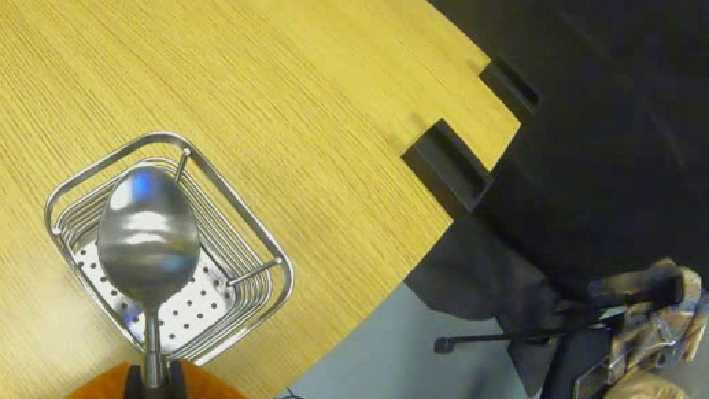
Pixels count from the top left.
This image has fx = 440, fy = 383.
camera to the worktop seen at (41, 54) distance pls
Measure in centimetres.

24 cm.

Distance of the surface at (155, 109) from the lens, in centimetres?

27 cm.

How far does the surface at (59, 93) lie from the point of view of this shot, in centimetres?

24 cm.

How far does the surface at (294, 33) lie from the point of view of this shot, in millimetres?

347 mm.

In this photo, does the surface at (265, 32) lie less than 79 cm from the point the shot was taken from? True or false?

True.

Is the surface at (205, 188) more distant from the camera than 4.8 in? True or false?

True.

